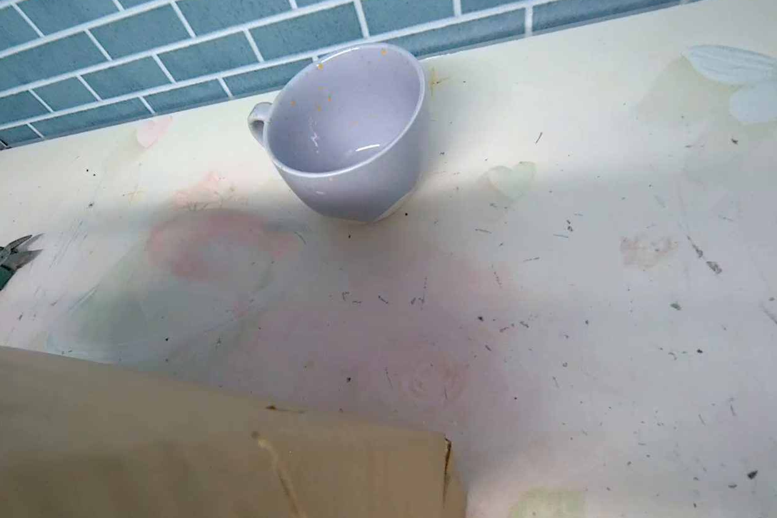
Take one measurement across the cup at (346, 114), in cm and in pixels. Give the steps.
True size: about 12.8 cm
Opposite edges: (308, 65), (409, 195)
Apparent size = sqrt((409 - 308)^2 + (195 - 65)^2) = 165 px
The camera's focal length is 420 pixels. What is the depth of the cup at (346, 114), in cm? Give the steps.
Distance = focal length * true size / apparent size = 420 * 12.8 / 165 = 32.6 cm
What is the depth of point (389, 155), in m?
0.269
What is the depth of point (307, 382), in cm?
30.2
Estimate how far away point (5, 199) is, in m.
0.571
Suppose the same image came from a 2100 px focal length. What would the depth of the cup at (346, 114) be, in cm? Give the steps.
Distance = focal length * true size / apparent size = 2100 * 12.8 / 165 = 162.9 cm
